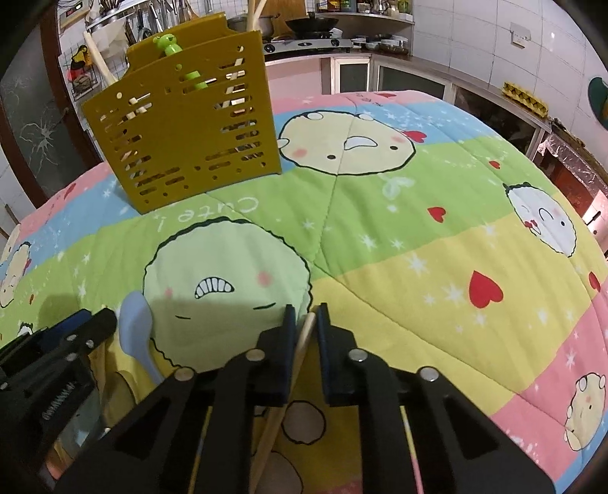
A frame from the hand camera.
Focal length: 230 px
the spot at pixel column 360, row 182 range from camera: 17.6 centimetres
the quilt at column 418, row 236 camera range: 14.1 centimetres
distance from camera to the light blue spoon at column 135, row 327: 11.2 centimetres
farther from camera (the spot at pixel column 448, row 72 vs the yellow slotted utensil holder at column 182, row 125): the spot at pixel column 448, row 72
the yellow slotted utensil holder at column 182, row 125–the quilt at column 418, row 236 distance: 19.0 centimetres
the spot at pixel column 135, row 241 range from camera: 16.0 centimetres
